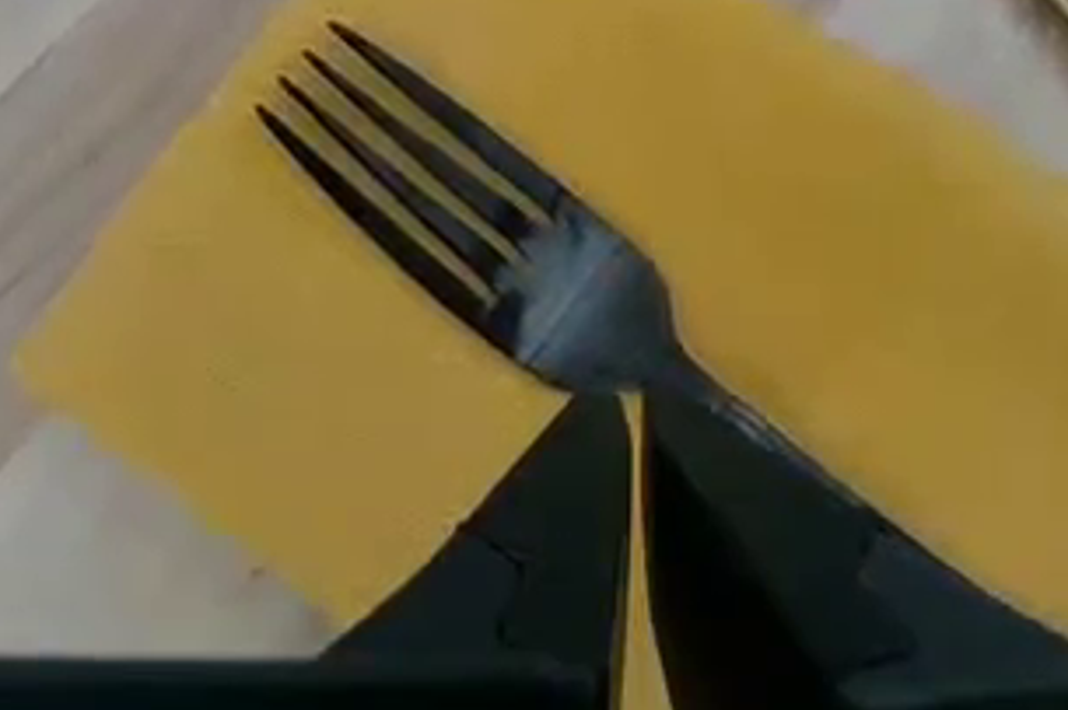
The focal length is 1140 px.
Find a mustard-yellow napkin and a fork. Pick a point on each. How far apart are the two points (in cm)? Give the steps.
Mustard-yellow napkin: pixel (1041, 393), depth ≈ 17.0 cm
Fork: pixel (551, 288), depth ≈ 17.1 cm
Gap in the image plane ≈ 7.5 cm
Depth gap = 17.1 − 17.0 = 0.1 cm
Straight-line distance = √(gap in the image plane² + depth gap²) = √(7.5² + 0.1²) = 7.5 cm
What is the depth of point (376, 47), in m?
0.177
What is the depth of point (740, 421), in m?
0.169
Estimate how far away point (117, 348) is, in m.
0.172
